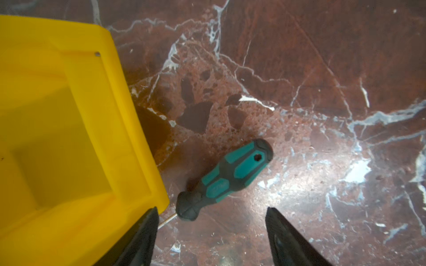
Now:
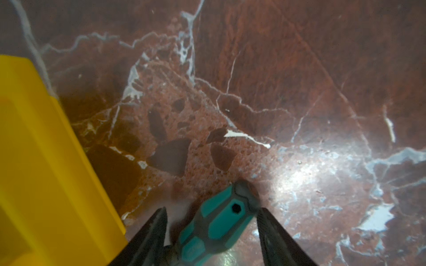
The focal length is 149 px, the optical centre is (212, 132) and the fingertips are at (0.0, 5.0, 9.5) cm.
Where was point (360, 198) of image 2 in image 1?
[344, 154]
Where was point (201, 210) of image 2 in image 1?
[226, 159]
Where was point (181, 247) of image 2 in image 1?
[205, 187]
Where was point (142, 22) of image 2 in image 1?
[184, 12]
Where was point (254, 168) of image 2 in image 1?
[261, 127]
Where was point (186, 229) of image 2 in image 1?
[209, 175]
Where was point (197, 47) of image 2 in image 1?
[223, 31]
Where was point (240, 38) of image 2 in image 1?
[255, 25]
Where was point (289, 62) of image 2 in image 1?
[290, 44]
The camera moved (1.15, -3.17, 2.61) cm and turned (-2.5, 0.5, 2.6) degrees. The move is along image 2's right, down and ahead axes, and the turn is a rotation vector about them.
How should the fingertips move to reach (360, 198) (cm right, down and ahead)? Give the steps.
Match in image 1: (344, 154)
Lens distortion: small
Corrected for the turn = (344, 154) rotated by (2.5, -0.5, -2.6) degrees = (342, 141)
Shift in y = 141 - 198 = -57 px
Pixels from centre = 141 - 132 = 9 px
Depth = (focal length × move down - pixels from centre × move ahead) / shift = (149 × (-3.17) - 9 × 2.61) / (-57) = (-472.33 - 23.49) / (-57) = -495.82 / (-57) = 8.7 cm
Right of the camera ≈ 8.7 cm
Down from the camera ≈ 3.7 cm
Offset = (right, down, depth) - fingertips = (8.7, 3.7, 8.7) - (0.0, 5.0, 9.5) = (8.7, -1.3, -0.8) cm
Would closing now pinch that exact spot? no
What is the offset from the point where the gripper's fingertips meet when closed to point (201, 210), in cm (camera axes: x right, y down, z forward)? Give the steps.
Match in image 1: (226, 159)
Lens distortion: small
Corrected for the turn = (226, 159) rotated by (2.5, -0.5, -2.6) degrees = (226, 152)
Shift in y = 152 - 210 = -58 px
Pixels from centre = 152 - 132 = 20 px
Depth = (focal length × move down - pixels from centre × move ahead) / shift = (149 × (-3.17) - 20 × 2.61) / (-58) = (-472.33 - 52.2) / (-58) = -524.53 / (-58) = 9.0 cm
Right of the camera ≈ -0.7 cm
Down from the camera ≈ 4.5 cm
Offset = (right, down, depth) - fingertips = (-0.7, 4.5, 9.0) - (0.0, 5.0, 9.5) = (-0.7, -0.5, -0.5) cm
Would closing now pinch that exact spot? yes
